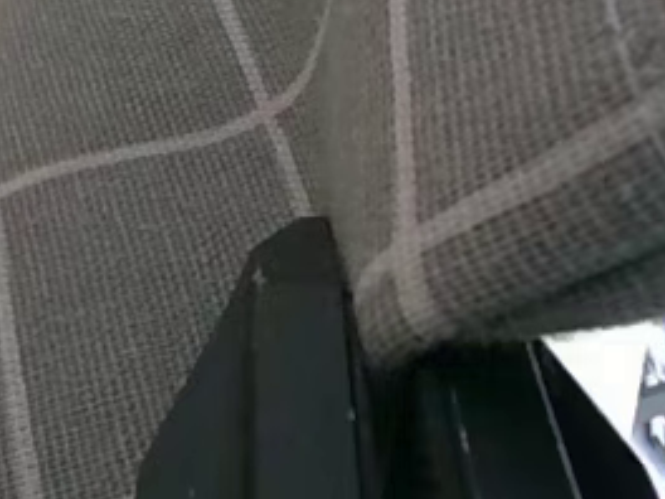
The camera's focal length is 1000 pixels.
- Depth of the spot at pixel (212, 230) from the viewer, in centimeters? Answer in JSON.
- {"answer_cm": 10.7}
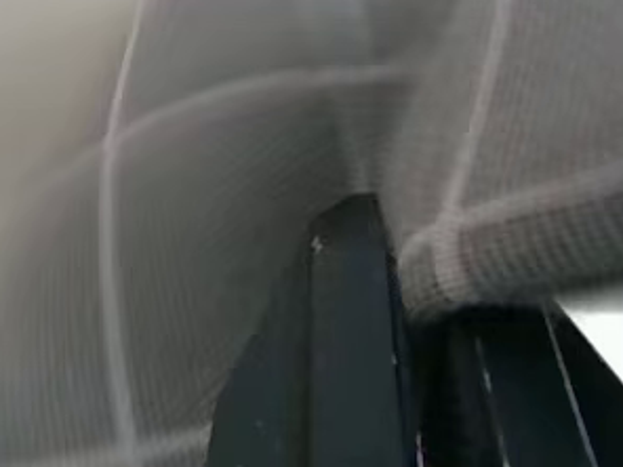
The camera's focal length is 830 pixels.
- Depth of the spot at pixel (329, 11) from the viewer, in centimeters? Answer in JSON.
- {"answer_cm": 11.9}
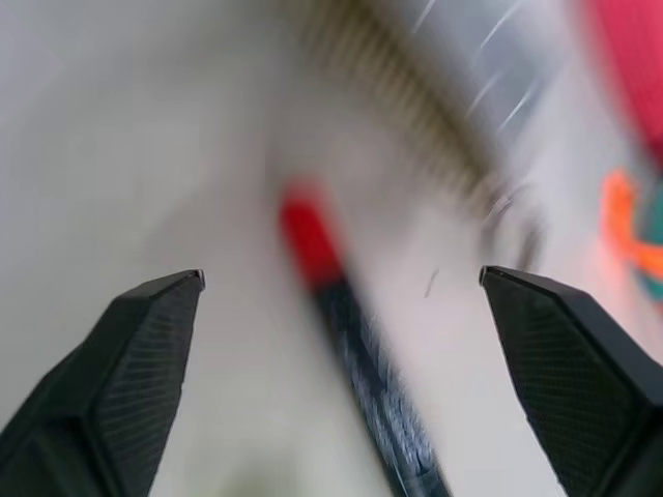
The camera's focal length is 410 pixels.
- Depth of the spot at pixel (160, 417) from the viewer, in centimeters? Answer in JSON.
- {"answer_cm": 7.5}
